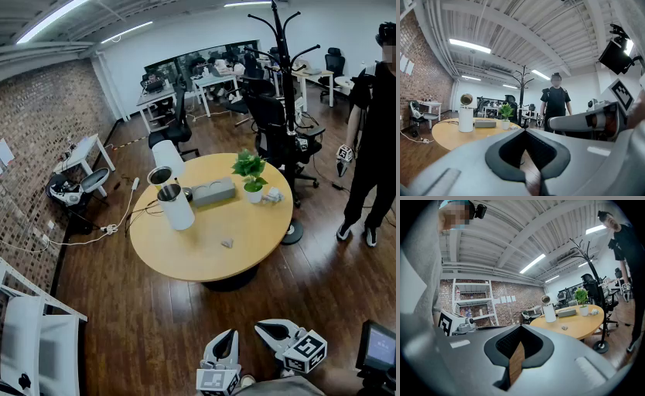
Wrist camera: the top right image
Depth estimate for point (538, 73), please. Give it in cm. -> 283.6 cm.
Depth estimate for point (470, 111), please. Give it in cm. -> 56.1 cm.
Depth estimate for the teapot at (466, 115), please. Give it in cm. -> 52.4 cm.
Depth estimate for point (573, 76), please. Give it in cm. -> 306.3 cm.
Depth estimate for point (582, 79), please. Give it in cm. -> 276.1 cm.
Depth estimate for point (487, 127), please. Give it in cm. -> 75.5 cm.
